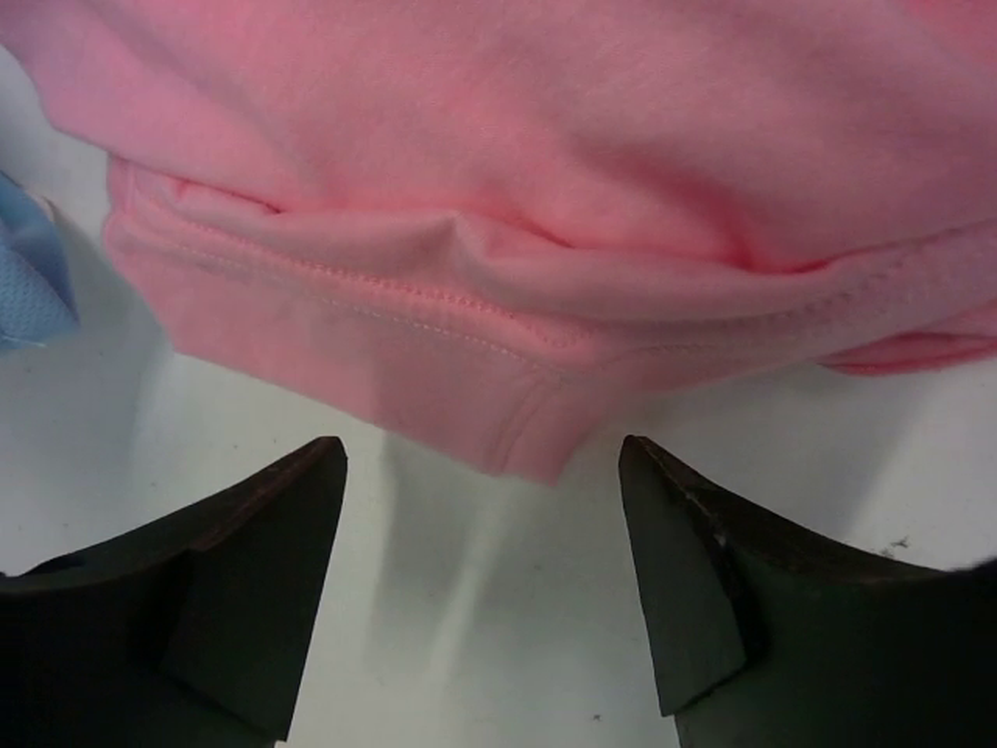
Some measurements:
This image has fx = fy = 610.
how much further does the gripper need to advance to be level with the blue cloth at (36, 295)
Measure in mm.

27 millimeters along the approach axis.

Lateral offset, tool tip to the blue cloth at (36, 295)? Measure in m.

I'd say 0.108 meters to the left.

